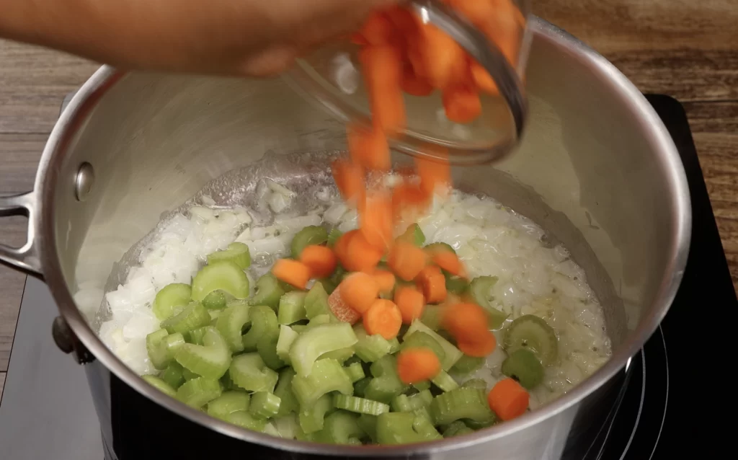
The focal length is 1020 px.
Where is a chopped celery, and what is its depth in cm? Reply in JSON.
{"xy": [319, 345], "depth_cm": 43.4}
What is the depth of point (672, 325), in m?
0.469
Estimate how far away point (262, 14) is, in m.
0.306
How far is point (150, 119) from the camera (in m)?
0.486
